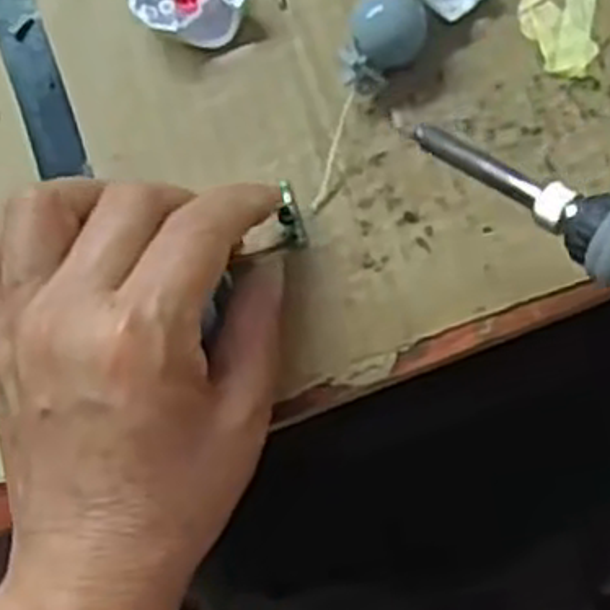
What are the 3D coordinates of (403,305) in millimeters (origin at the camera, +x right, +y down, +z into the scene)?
(31, 0, 363)

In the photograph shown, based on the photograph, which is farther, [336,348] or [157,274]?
[336,348]

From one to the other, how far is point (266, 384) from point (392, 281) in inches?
2.22

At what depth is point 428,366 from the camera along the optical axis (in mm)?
363

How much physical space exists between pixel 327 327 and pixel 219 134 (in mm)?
75

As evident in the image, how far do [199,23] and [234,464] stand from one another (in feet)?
0.489

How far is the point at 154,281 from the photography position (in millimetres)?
314

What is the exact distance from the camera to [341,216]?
372 mm

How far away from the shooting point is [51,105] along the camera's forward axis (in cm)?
39.6

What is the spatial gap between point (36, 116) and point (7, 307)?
0.094 meters

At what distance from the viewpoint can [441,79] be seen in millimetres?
372

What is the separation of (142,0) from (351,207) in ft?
0.314

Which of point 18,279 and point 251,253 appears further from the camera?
point 251,253

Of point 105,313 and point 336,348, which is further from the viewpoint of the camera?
point 336,348

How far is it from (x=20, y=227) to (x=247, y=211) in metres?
0.065

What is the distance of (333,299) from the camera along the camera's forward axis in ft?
1.211

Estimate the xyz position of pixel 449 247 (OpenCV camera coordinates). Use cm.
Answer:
(4.6, -1.8, 36.5)

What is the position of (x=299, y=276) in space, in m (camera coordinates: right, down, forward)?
(-0.002, -0.009, 0.373)

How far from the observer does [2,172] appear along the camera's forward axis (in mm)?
394

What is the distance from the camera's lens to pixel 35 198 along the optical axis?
1.068 ft

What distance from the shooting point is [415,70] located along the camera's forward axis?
374mm
